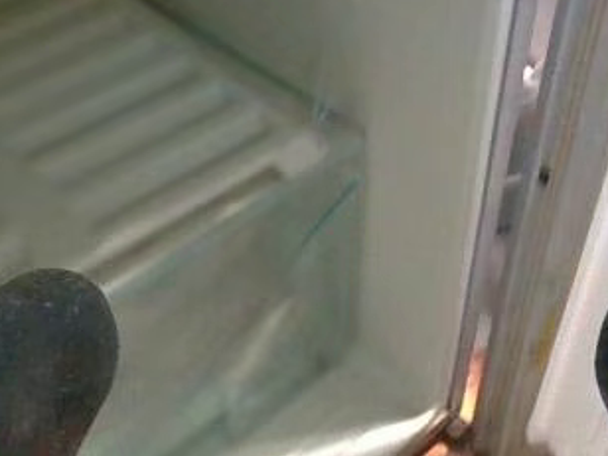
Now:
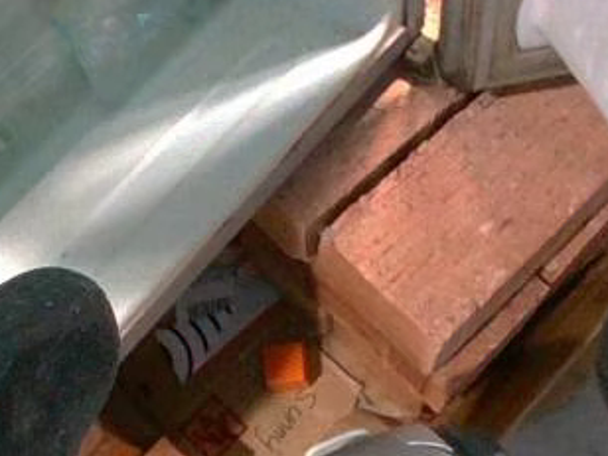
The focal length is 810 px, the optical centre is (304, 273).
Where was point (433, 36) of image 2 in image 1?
[467, 420]
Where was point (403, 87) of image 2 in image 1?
[442, 451]
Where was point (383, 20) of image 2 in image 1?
[434, 407]
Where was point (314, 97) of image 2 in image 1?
[380, 455]
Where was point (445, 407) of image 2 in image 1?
out of view
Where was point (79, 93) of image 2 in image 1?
[214, 428]
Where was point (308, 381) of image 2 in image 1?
out of view
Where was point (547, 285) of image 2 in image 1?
out of view
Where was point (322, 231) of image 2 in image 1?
out of view
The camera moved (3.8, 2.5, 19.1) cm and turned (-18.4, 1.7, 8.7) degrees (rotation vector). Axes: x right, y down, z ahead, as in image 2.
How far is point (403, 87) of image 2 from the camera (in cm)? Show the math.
In image 1: (442, 451)
Lens distortion: small
Corrected for the turn = (442, 451) rotated by (18.4, -1.7, -8.7) degrees = (421, 168)
Parallax in y = 168 - 87 = 81 px
Pixels from centre = 168 - 273 = -105 px
Depth = (focal length * move down - pixels from centre * move ahead) / parallax = (810 * 2.5 - (-105) * 19.1) / 81 = (2025 - (-2005.5)) / 81 = 4030.5 / 81 = 49.8 cm
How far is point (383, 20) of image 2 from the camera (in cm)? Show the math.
In image 1: (434, 407)
Lens distortion: small
Corrected for the turn = (434, 407) rotated by (18.4, -1.7, -8.7) degrees = (409, 126)
Parallax in y = 126 - 20 = 106 px
Pixels from centre = 126 - 273 = -147 px
Depth = (focal length * move down - pixels from centre * move ahead) / parallax = (810 * 2.5 - (-147) * 19.1) / 106 = (2025 - (-2807.7)) / 106 = 4832.7 / 106 = 45.6 cm
